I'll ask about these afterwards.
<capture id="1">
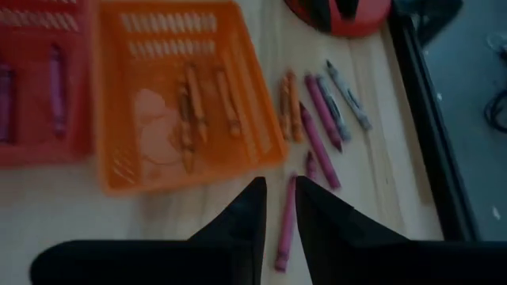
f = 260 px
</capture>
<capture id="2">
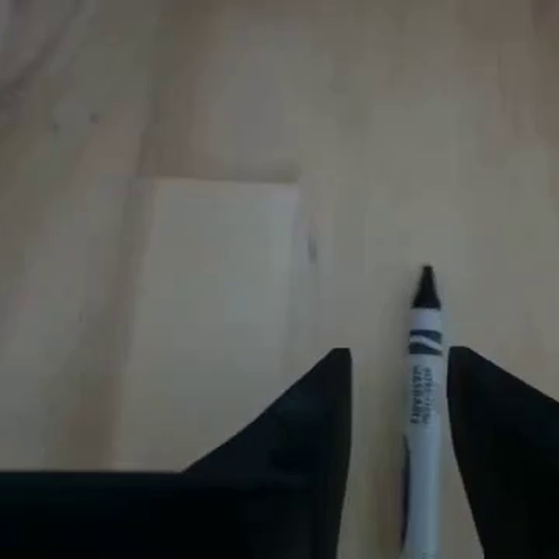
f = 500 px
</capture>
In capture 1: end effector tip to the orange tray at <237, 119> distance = 0.13 m.
